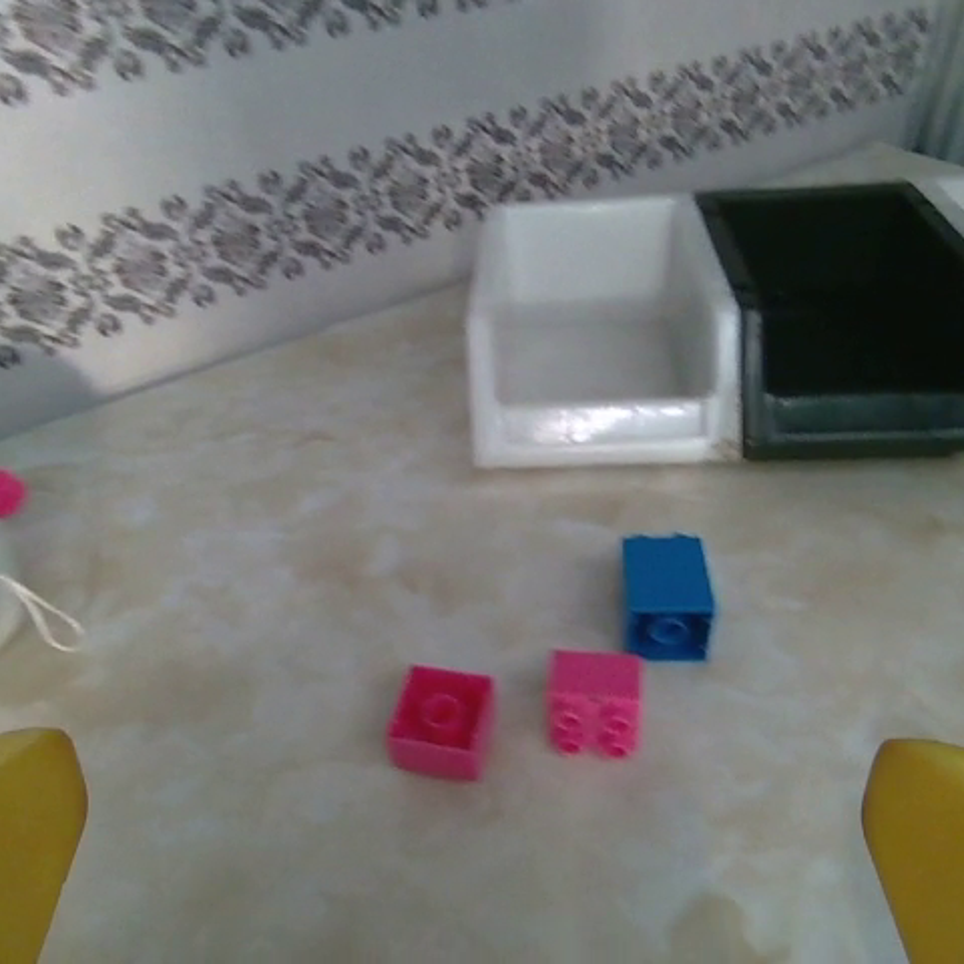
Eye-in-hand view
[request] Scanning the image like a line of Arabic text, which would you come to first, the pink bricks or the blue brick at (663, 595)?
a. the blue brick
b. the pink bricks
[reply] a
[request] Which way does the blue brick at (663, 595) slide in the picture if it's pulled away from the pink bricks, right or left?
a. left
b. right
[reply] b
